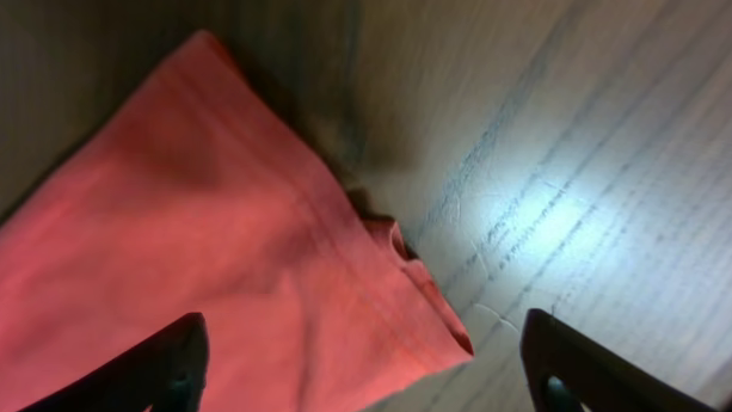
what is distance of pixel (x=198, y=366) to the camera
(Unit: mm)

roughly 91 mm

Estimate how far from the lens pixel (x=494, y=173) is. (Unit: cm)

roughly 14.0 cm

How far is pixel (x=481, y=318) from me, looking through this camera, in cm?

roughly 16.3 cm

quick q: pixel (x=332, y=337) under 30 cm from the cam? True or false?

true

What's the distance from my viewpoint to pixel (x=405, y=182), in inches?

roughly 5.6 in

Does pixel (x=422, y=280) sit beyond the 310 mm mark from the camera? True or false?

false

